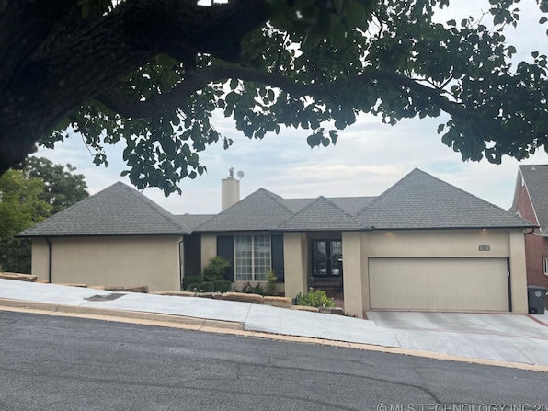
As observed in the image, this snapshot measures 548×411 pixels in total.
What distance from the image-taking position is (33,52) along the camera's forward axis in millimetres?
2113

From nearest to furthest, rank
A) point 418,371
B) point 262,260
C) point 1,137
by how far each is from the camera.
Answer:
point 1,137 → point 418,371 → point 262,260

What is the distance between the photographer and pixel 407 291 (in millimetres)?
17355

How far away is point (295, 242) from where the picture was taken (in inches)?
679

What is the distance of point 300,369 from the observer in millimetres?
7494

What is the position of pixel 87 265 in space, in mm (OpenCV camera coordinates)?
(-8215, 2638, 18223)

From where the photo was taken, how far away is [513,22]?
5.93 metres

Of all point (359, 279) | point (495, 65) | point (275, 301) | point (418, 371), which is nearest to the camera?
point (495, 65)

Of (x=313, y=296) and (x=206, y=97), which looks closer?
(x=206, y=97)

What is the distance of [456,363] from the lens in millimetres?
8786

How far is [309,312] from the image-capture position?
1264 cm

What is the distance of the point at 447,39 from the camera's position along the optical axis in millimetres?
5424

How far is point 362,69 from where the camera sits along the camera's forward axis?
5.84 meters

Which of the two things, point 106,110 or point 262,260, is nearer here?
point 106,110

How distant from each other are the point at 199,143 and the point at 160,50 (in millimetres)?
3632

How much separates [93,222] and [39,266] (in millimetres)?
2925

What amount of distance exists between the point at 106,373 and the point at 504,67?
753 cm

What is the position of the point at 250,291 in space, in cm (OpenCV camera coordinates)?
(-105, 388, 1860)

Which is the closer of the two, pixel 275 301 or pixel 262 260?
pixel 275 301

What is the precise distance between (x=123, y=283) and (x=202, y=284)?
3.51m

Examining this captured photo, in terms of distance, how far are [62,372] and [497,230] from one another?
16417 millimetres

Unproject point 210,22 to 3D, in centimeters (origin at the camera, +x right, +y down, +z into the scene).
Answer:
(-39, -111, 250)

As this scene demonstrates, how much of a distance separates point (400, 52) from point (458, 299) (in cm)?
1433
